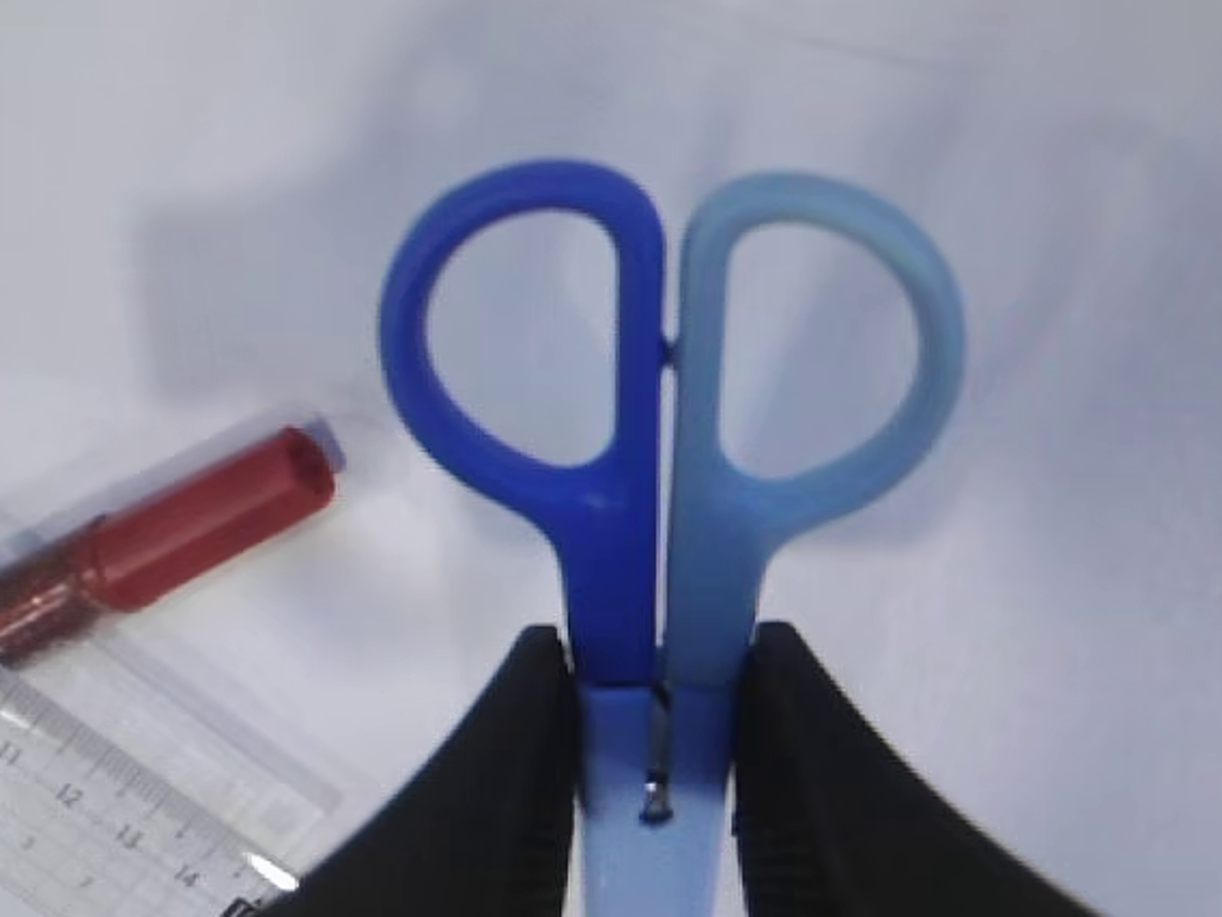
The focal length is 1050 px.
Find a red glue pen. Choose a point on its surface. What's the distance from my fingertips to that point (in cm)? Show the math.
Where the fingertips would meet: pixel (650, 654), depth ≈ 12.1 cm
Red glue pen: pixel (128, 558), depth ≈ 14.2 cm
Forward = object depth - fingertip depth = 14.2 - 12.1 = 2.1 cm
Right of the fingertips ≈ -7.0 cm
Down from the fingertips ≈ -0.9 cm
Straight-line distance = √(forward² + right² + down²) = √(2.1² + (-7.0)² + (-0.9)²) = 7.4 cm
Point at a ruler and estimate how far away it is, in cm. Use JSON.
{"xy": [76, 827], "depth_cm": 16.9}
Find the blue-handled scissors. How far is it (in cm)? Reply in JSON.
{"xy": [648, 866], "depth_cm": 12.7}
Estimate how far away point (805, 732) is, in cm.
9.2
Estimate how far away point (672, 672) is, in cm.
11.2
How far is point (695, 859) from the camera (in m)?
0.127
